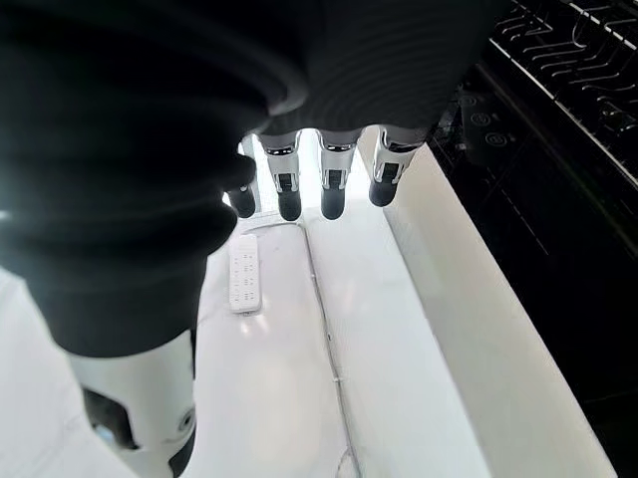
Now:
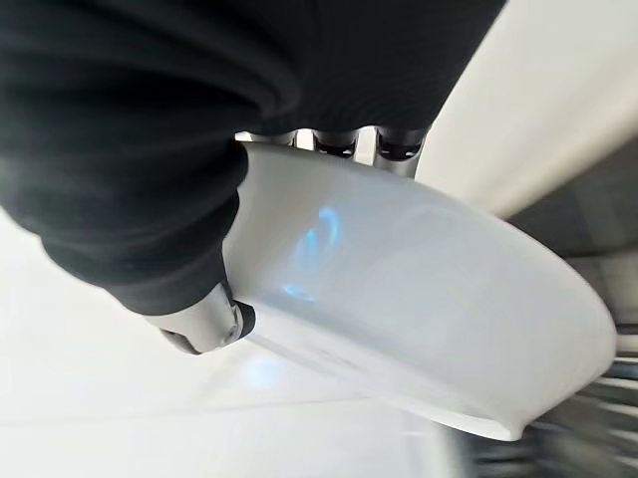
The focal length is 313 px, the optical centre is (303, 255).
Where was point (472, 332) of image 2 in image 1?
out of view
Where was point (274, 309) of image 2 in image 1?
out of view
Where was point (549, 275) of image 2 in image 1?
out of view
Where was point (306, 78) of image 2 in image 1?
on the gripper
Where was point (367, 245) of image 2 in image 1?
out of view
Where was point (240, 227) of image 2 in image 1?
out of view
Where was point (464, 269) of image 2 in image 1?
out of view
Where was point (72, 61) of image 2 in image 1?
on the gripper
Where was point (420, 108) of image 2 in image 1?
on the gripper
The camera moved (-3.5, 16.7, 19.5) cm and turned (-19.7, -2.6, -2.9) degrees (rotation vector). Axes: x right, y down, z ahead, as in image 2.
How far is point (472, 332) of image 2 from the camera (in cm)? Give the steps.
Match in image 1: out of view, so can't triangulate
Depth by eye ≈ 9.1 cm
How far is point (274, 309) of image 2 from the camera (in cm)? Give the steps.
Match in image 1: out of view, so can't triangulate
Depth by eye ≈ 9.9 cm
